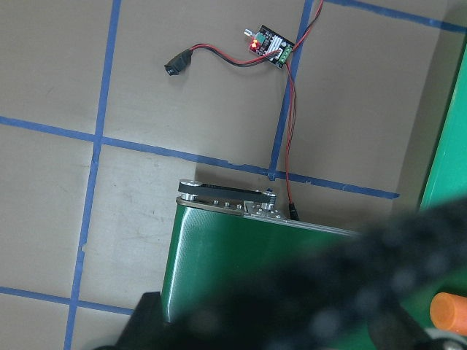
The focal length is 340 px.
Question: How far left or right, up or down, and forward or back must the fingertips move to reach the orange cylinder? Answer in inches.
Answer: Right: 9.3 inches / down: 4.9 inches / forward: 8.9 inches.

